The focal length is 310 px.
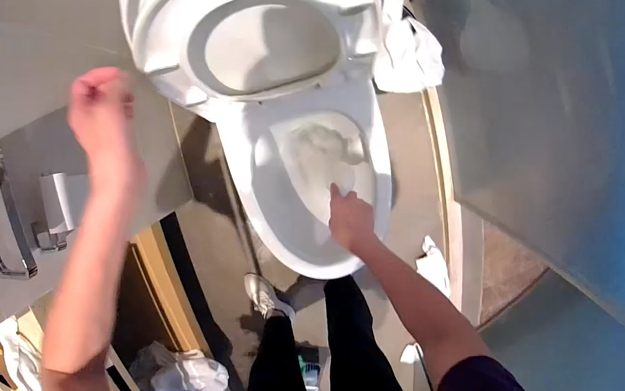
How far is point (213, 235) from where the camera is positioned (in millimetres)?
1143

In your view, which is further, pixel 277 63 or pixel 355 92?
pixel 355 92

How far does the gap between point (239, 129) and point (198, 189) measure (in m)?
0.843

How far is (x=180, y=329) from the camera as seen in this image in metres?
0.925

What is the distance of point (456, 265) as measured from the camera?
45.12 inches

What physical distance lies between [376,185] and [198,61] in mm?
477

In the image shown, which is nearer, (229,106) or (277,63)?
(277,63)

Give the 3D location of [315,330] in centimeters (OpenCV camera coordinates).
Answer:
(2.7, 62.0, 130.1)

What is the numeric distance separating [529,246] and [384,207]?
1.640 feet

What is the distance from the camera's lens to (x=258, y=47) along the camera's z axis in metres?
0.441

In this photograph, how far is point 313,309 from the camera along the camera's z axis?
1361mm

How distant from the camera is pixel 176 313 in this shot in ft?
2.983

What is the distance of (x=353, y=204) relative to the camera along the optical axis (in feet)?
1.911

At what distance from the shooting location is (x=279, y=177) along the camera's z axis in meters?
0.837

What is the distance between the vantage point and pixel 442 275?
3.800 feet

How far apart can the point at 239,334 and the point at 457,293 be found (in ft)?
3.161

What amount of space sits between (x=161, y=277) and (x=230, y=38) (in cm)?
78.8

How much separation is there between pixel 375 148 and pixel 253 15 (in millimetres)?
416

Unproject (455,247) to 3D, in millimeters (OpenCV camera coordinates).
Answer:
(581, 220, 1125)

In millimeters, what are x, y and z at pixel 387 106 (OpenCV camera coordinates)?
(291, -330, 1101)
